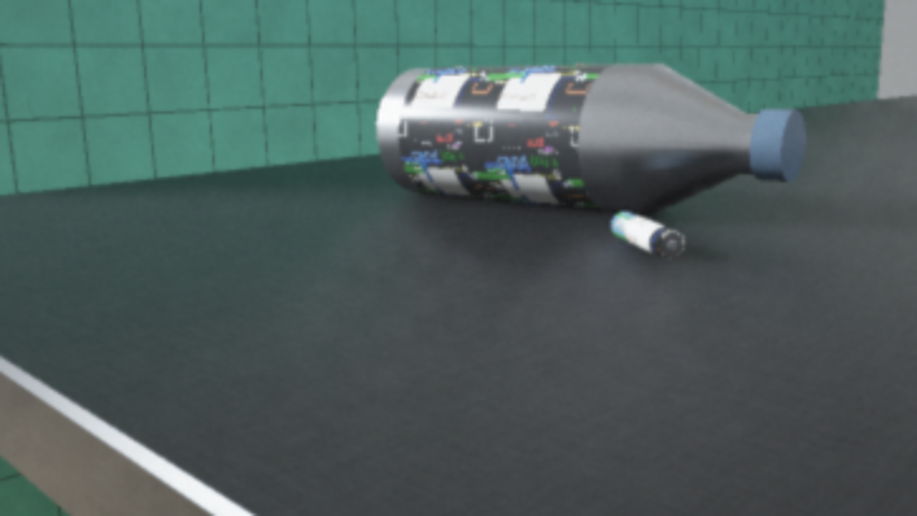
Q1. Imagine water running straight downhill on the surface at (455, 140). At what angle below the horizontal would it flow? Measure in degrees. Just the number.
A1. 89

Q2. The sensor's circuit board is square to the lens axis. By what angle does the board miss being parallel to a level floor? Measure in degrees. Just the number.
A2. 78

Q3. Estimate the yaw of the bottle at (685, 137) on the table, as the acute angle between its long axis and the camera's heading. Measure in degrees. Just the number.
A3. 50

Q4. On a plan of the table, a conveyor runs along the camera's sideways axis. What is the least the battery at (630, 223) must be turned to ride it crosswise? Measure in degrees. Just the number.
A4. 12

